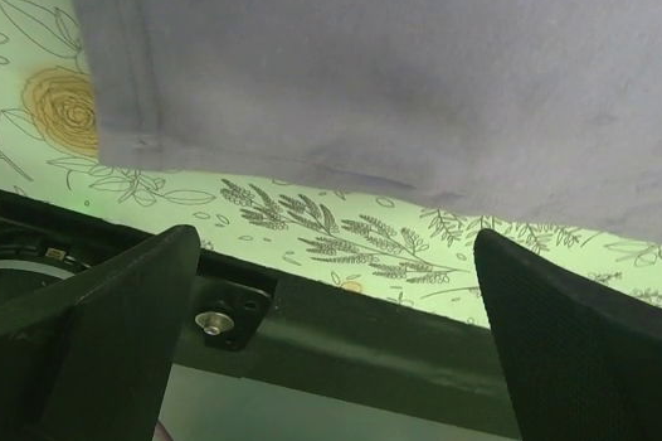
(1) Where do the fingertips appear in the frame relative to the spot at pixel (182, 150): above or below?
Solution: The fingertips appear below the spot at pixel (182, 150) in the frame.
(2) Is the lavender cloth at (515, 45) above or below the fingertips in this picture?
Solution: In the picture, the lavender cloth at (515, 45) is above the fingertips.
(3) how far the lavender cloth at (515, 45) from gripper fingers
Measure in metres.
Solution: Right now, the lavender cloth at (515, 45) is 0.078 m from the gripper tips.
